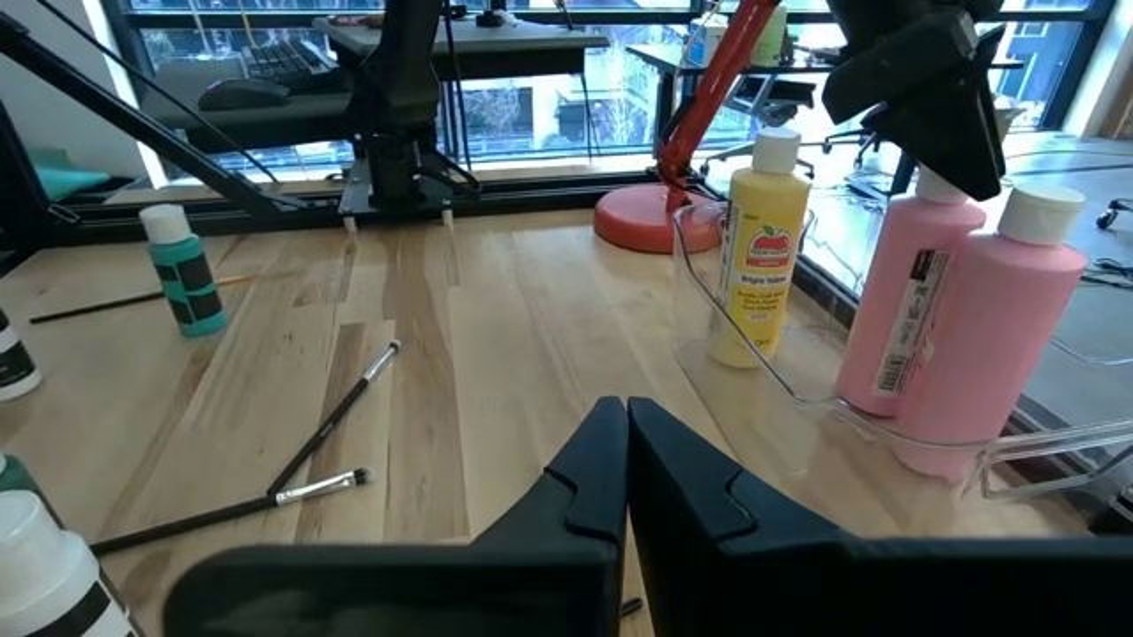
Compute the real length of the pink bottle at (1013, 271). Round it. Don't use digits.
=> six inches
Checking: how far is the yellow bottle at (769, 195) from my camera right now? Round it. Don't use digits.
=> fourteen inches
Work out how far the yellow bottle at (769, 195) is from the pink bottle at (1013, 271). Round it. Don't use digits.
=> five inches
